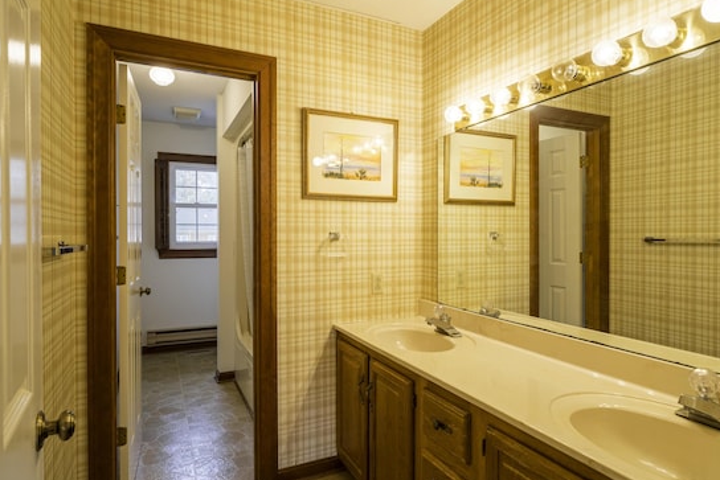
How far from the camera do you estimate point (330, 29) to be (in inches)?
85.1

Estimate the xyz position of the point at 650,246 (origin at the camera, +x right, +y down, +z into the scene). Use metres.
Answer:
(0.96, 0.02, 1.32)

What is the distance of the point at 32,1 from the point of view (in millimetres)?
744

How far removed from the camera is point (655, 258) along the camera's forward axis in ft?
4.29

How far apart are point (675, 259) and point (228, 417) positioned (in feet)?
9.08

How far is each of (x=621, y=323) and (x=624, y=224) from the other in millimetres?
350

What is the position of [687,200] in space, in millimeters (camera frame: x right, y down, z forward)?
(995, -121, 1218)

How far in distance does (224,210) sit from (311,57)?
1.83 metres

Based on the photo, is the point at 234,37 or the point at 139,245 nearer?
the point at 234,37

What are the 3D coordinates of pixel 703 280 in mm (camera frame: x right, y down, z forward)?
(1022, 122, 1194)

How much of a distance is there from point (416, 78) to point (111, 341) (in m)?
2.17

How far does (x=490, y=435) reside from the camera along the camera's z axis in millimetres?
1160

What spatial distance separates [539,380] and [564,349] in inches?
10.4

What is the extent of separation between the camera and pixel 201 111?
13.2 feet

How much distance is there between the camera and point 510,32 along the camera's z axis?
1860 millimetres

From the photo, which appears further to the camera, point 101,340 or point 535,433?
point 101,340

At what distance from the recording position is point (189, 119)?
13.8 ft

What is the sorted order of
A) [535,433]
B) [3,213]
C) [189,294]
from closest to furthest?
[3,213]
[535,433]
[189,294]

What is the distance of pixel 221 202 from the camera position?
3.49 metres

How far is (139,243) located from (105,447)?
3.60 ft

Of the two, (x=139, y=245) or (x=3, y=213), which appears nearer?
(x=3, y=213)

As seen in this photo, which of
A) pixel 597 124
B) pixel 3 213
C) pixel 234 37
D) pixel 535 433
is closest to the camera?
pixel 3 213

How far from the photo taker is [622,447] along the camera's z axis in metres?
1.12
